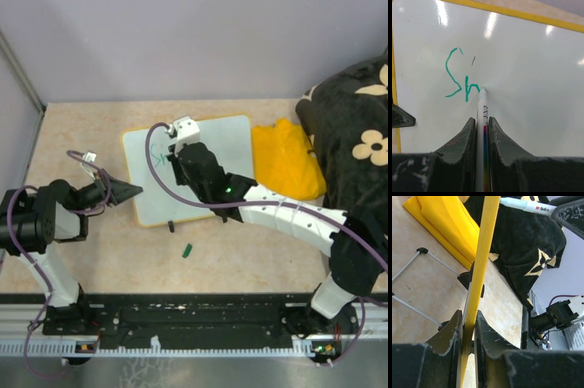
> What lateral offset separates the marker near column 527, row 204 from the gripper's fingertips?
Right by 6.1 centimeters
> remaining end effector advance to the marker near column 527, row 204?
10.2 centimeters
